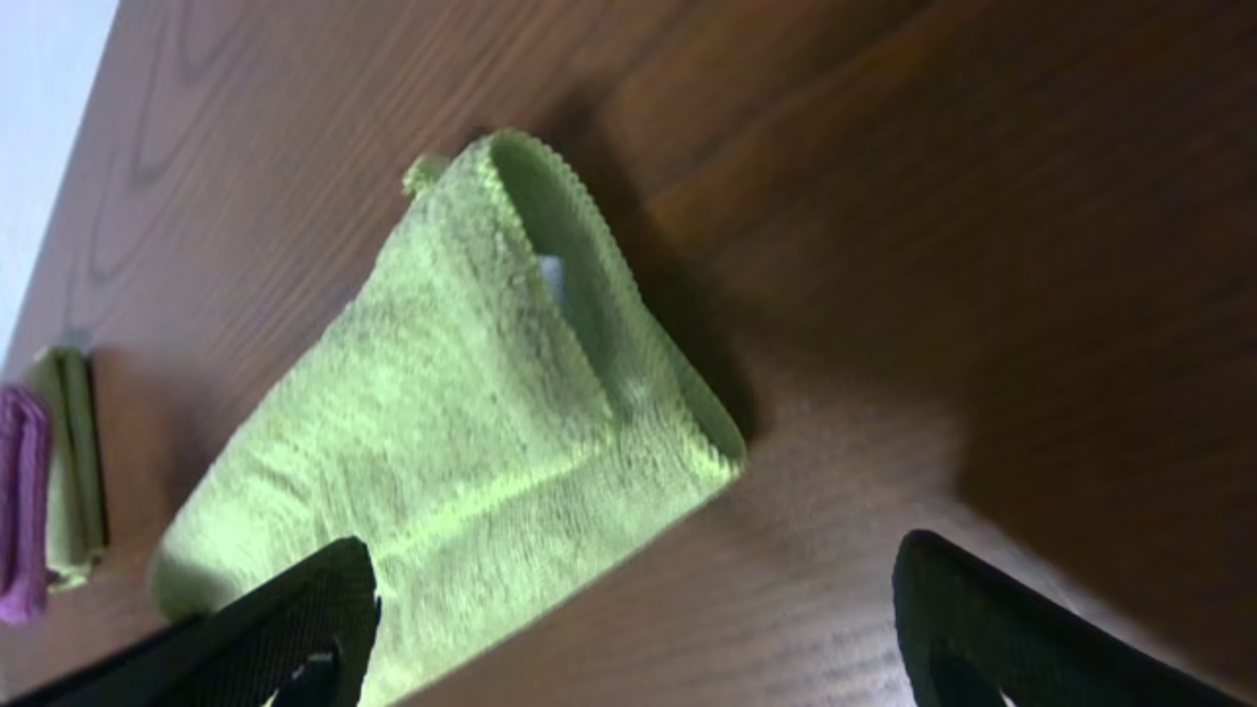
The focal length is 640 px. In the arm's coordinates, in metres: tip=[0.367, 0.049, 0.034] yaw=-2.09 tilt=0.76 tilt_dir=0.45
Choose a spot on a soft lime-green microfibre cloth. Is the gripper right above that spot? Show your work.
Soft lime-green microfibre cloth: pixel (495, 433)
Going straight down, the gripper lands at: (758, 517)
Offset right in the image ≈ -0.057 m
Offset up in the image ≈ 0.015 m
Image right, in the arm's axes = (cos(yaw), sin(yaw)) = (cos(-2.09), sin(-2.09)) = (-0.496, -0.868)
Image up, in the arm's axes = (-sin(yaw), cos(yaw)) = (0.868, -0.496)
Move = offset right × image right + offset up × image up = -0.057 × (-0.496, -0.868) + 0.015 × (0.868, -0.496) = (0.041, 0.042) m
New position = tip + move = (0.367, 0.049) + (0.041, 0.042) = (0.408, 0.091) m
Distance to move = √(0.041² + 0.042²) = 0.059 m
Lined up (within 0.02 m)? 0.059 ≥ 0.02, so no
